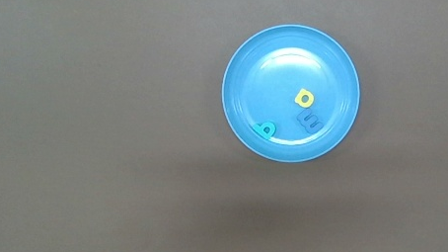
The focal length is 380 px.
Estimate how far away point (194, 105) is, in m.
0.577
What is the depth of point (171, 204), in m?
0.598
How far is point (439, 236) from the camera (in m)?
0.598
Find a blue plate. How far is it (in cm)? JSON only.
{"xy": [291, 89], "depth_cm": 56.6}
